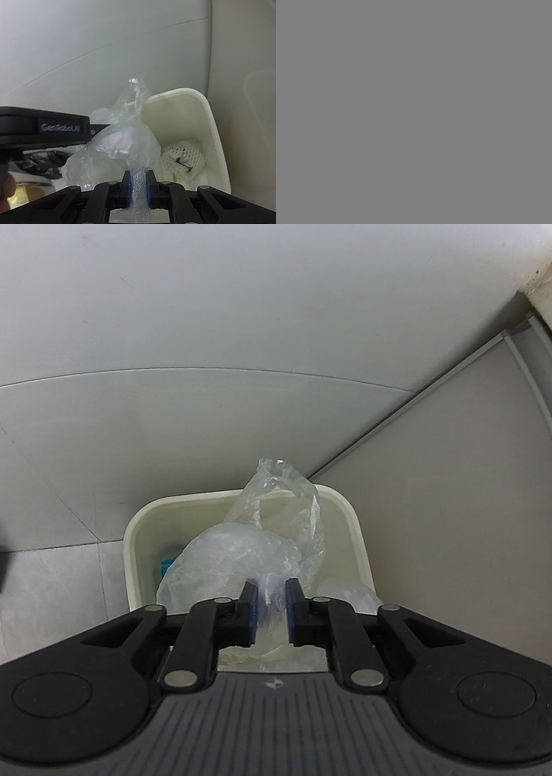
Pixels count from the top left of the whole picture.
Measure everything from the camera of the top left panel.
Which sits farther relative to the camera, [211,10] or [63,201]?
[211,10]

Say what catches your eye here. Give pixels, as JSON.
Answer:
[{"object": "white foam net", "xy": [183, 160]}]

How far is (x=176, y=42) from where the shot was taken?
24.5 centimetres

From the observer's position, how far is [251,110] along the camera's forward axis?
194 millimetres

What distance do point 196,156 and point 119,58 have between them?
267mm

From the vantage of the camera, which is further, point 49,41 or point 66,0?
point 49,41

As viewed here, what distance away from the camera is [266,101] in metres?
0.15

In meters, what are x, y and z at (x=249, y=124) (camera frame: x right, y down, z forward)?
(0.149, 0.013, 0.206)

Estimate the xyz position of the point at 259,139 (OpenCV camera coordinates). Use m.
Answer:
(0.149, 0.029, 0.180)

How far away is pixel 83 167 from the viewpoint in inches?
5.42

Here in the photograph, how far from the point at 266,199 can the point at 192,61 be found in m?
0.24

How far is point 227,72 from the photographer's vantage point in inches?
9.57

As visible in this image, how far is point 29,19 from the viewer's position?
0.530 ft

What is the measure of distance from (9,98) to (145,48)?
0.26 meters

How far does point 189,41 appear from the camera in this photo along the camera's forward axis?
246mm

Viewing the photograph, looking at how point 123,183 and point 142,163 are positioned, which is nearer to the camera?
point 123,183

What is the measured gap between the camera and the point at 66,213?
0.200ft

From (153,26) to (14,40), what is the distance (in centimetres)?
18.1
